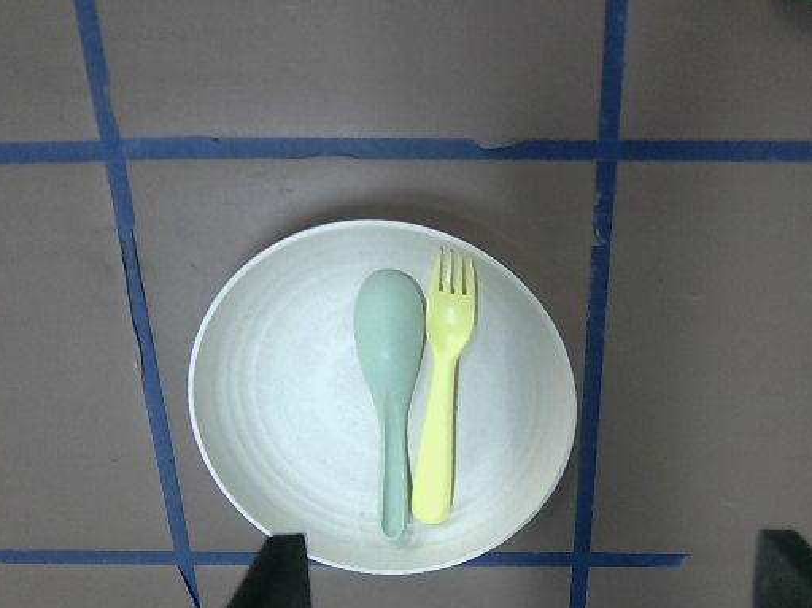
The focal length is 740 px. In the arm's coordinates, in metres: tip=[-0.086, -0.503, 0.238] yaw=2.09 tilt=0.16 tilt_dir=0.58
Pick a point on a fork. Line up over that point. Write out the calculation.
Fork: pixel (455, 288)
Going straight down, the gripper lands at: (504, 282)
Error right in the picture ~ -0.025 m
Error up in the picture ~ -0.003 m
Picture right, in the arm's axes = (cos(yaw), sin(yaw)) = (cos(2.09), sin(2.09)) = (-0.496, 0.868)
Picture up, in the arm's axes = (-sin(yaw), cos(yaw)) = (-0.868, -0.496)
Move = error right * picture right + error up * picture up = -0.025 * (-0.496, 0.868) + (-0.003) * (-0.868, -0.496) = (0.015, -0.020) m
Goal = tip + move = (-0.086, -0.503) + (0.015, -0.020) = (-0.071, -0.523) m
Length of the move = sqrt(0.015**2 + (-0.020)**2) = 0.025 m
Lined up already (within 0.02 m)? 0.025 >= 0.02, so no
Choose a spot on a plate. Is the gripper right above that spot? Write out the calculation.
Plate: pixel (285, 427)
Going straight down, the gripper lands at: (504, 282)
Error right in the picture ~ -0.122 m
Error up in the picture ~ -0.084 m
Picture right, in the arm's axes = (cos(yaw), sin(yaw)) = (cos(2.09), sin(2.09)) = (-0.496, 0.868)
Picture up, in the arm's axes = (-sin(yaw), cos(yaw)) = (-0.868, -0.496)
Move = error right * picture right + error up * picture up = -0.122 * (-0.496, 0.868) + (-0.084) * (-0.868, -0.496) = (0.133, -0.064) m
Goal = tip + move = (-0.086, -0.503) + (0.133, -0.064) = (0.047, -0.567) m
Length of the move = sqrt(0.133**2 + (-0.064)**2) = 0.148 m
Lined up (within 0.02 m)? 0.148 >= 0.02, so no
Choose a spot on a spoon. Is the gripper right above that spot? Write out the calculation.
Spoon: pixel (388, 305)
Going straight down, the gripper lands at: (504, 282)
Error right in the picture ~ -0.059 m
Error up in the picture ~ -0.012 m
Picture right, in the arm's axes = (cos(yaw), sin(yaw)) = (cos(2.09), sin(2.09)) = (-0.496, 0.868)
Picture up, in the arm's axes = (-sin(yaw), cos(yaw)) = (-0.868, -0.496)
Move = error right * picture right + error up * picture up = -0.059 * (-0.496, 0.868) + (-0.012) * (-0.868, -0.496) = (0.040, -0.045) m
Goal = tip + move = (-0.086, -0.503) + (0.040, -0.045) = (-0.046, -0.548) m
Length of the move = sqrt(0.040**2 + (-0.045)**2) = 0.060 m
Lined up (within 0.02 m)? 0.060 >= 0.02, so no
